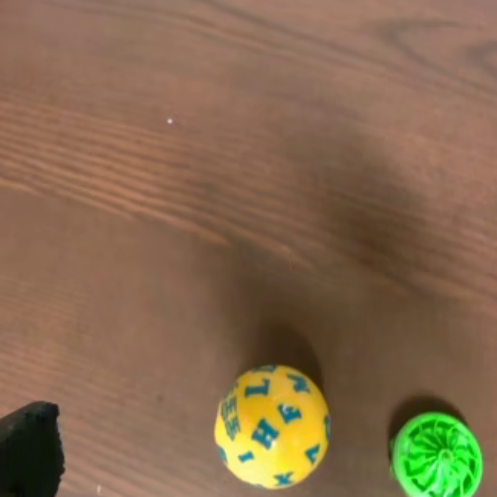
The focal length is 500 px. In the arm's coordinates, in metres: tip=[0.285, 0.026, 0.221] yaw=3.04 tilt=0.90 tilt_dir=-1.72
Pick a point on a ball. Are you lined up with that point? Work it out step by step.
Ball: pixel (272, 432)
Going straight down, the gripper lands at: (268, 468)
Gap right in the picture ≈ 0.001 m
Gap up in the picture ≈ 0.017 m
Picture right, in the arm's axes = (cos(yaw), sin(yaw)) = (cos(3.04), sin(3.04)) = (-0.995, 0.101)
Picture up, in the arm's axes = (-sin(yaw), cos(yaw)) = (-0.101, -0.995)
Move = gap right × picture right + gap up × picture up = 0.001 × (-0.995, 0.101) + 0.017 × (-0.101, -0.995) = (-0.003, -0.017) m
Goal = tip + move = (0.285, 0.026) + (-0.003, -0.017) = (0.282, 0.009) m
Length of the move = √((-0.003)² + (-0.017)²) = 0.017 m
Lined up (within 0.02 m)? 0.017 < 0.02, so yes
